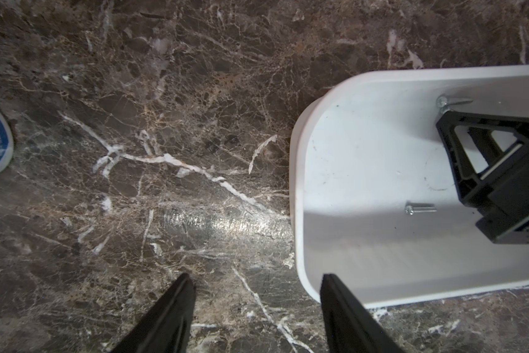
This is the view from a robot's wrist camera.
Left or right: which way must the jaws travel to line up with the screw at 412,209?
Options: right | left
right
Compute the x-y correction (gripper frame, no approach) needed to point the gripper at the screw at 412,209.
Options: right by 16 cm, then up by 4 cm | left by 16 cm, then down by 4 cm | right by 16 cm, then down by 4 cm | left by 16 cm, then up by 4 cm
right by 16 cm, then down by 4 cm
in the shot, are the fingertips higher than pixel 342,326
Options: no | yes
yes
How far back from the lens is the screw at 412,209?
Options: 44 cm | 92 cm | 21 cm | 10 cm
21 cm
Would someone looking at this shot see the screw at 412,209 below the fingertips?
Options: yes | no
no
